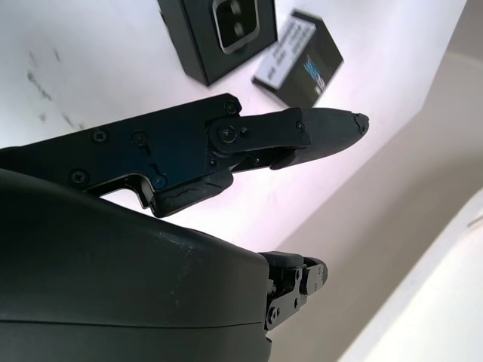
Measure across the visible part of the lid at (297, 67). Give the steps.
True size: about 9.0 cm
Edges: (278, 98), (324, 24)
Size in the image = sqrt((324 - 278)^2 + (98 - 24)^2) = 87 px
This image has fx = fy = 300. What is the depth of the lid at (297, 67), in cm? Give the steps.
Depth = focal length * true size / size in the image = 300 * 9.0 / 87 = 31.0 cm
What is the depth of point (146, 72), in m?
0.248
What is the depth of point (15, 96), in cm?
20.0
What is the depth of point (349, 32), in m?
0.410
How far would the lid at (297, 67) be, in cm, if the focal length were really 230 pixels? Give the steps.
Depth = focal length * true size / size in the image = 230 * 9.0 / 87 = 23.8 cm
